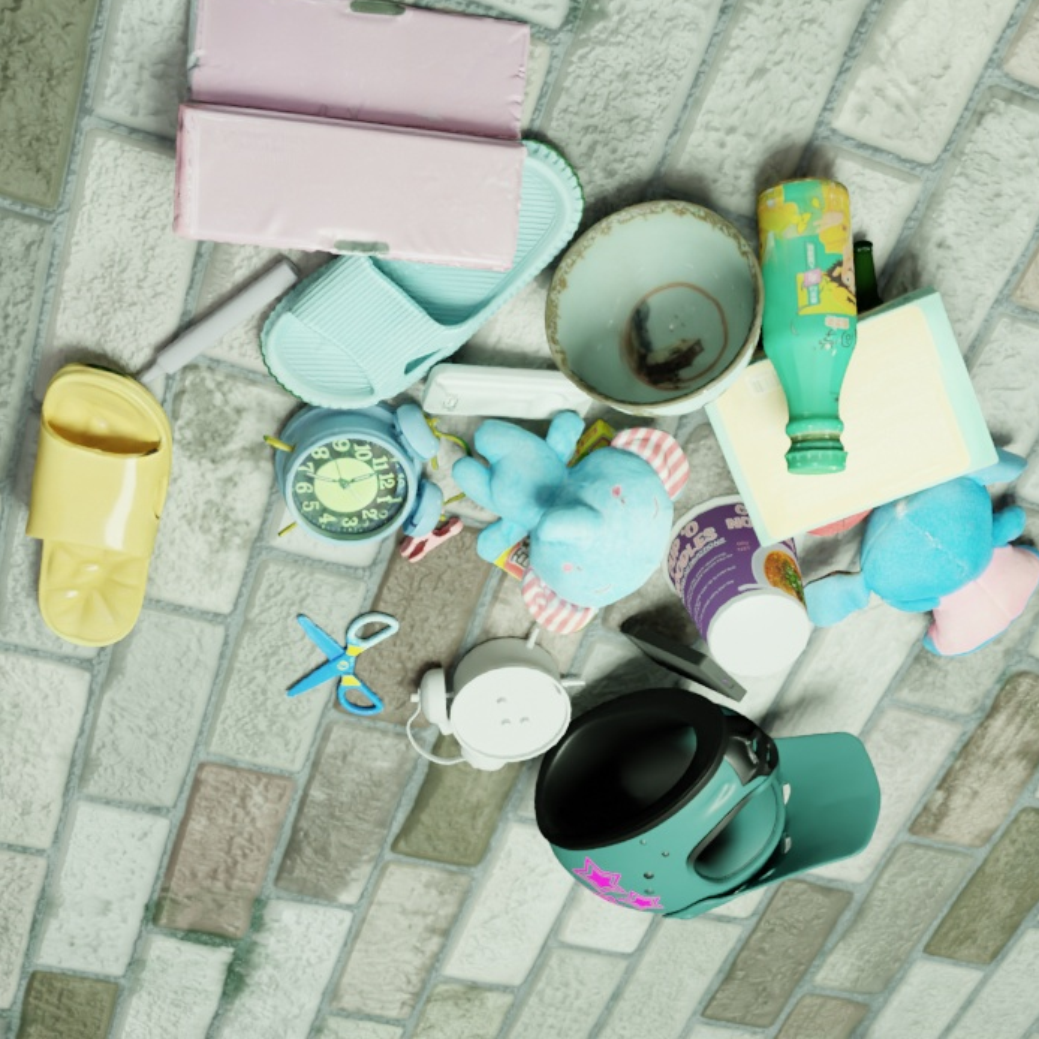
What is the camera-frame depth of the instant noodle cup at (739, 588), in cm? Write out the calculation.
Edges: (702, 503), (787, 669)
True size across the view ~ 15.5 cm
Apparent size = sqrt((787 - 702)**2 + (669 - 503)**2) = 186 px
Focal length ~ 1370 px
Distance = focal length * true size / apparent size = 1370 * 15.5 / 186 = 114.2 cm
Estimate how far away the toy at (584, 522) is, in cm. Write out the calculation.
Edges: (451, 473), (689, 473)
True size across the view ~ 18.5 cm
Apparent size = 689 - 451 = 238 px
Distance = focal length * true size / apparent size = 1370 * 18.5 / 238 = 106.5 cm
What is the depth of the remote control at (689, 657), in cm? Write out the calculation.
Edges: (619, 628), (746, 691)
True size across the view ~ 12.2 cm
Apparent size = sqrt((746 - 619)**2 + (691 - 628)**2) = 142 px
Distance = focal length * true size / apparent size = 1370 * 12.2 / 142 = 117.7 cm
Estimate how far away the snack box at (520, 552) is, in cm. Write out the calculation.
Edges: (608, 421), (503, 574)
True size across the view ~ 15.5 cm
Apparent size = sqrt((608 - 503)**2 + (574 - 421)**2) = 186 px
Distance = focal length * true size / apparent size = 1370 * 15.5 / 186 = 114.2 cm
